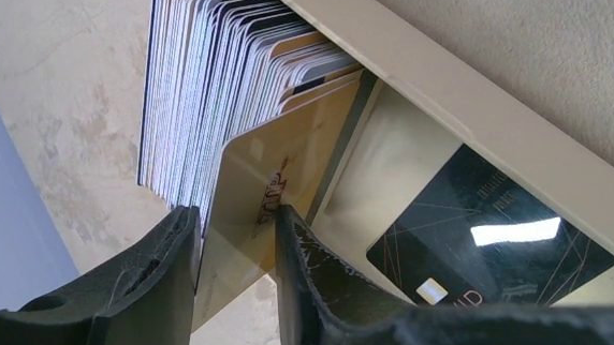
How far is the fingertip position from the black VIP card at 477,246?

Around 3 in

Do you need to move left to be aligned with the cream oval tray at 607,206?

Nope

